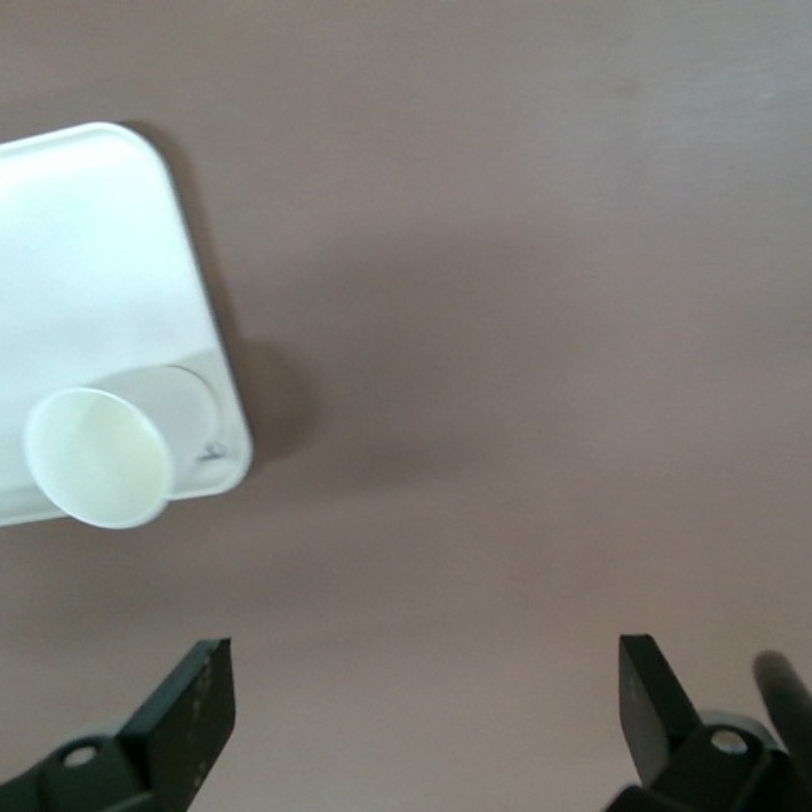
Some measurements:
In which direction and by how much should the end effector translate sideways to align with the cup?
left 7 in
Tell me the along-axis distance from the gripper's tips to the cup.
approximately 7 in
